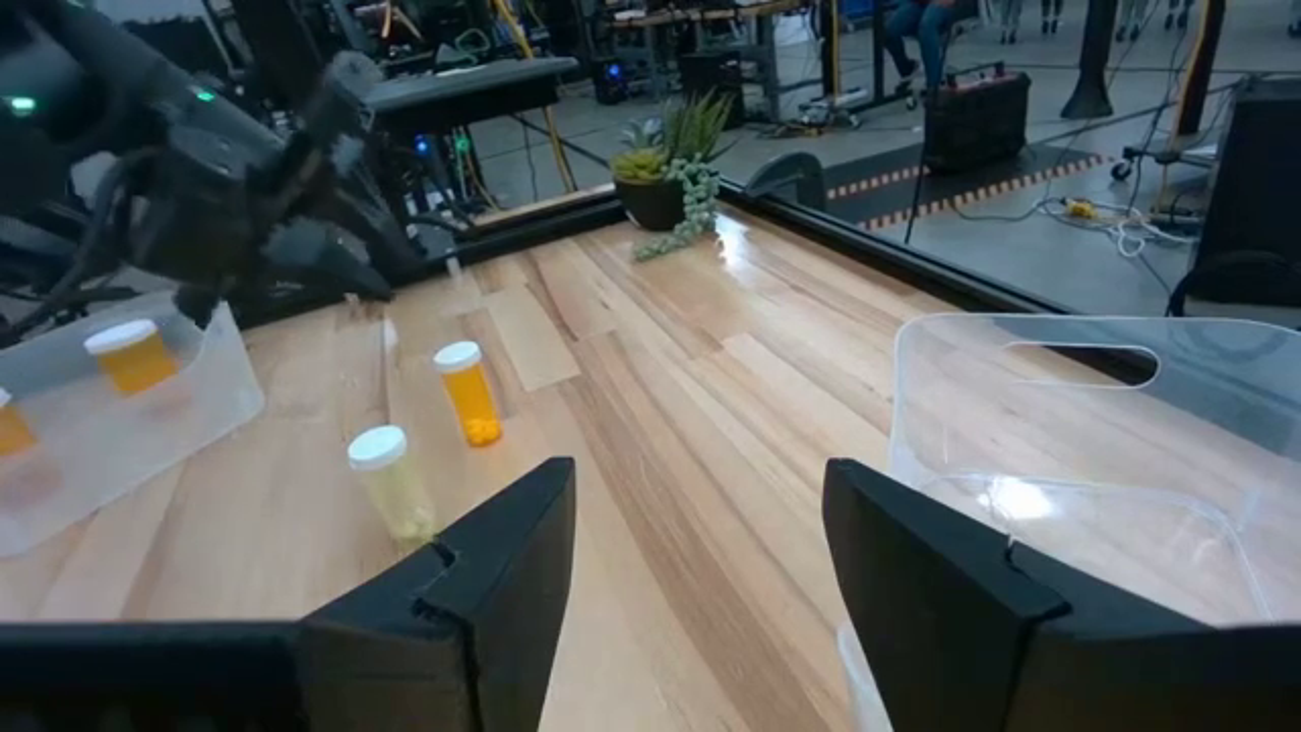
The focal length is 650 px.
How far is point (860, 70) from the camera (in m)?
4.814
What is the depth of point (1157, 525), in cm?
26.4
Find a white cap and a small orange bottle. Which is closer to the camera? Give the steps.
White cap: at (377, 448), depth ≈ 30.3 cm
Small orange bottle: at (458, 362), depth ≈ 37.3 cm
Compare the depths: 30.3 < 37.3
Closer to the camera: white cap
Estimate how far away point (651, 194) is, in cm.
65.7
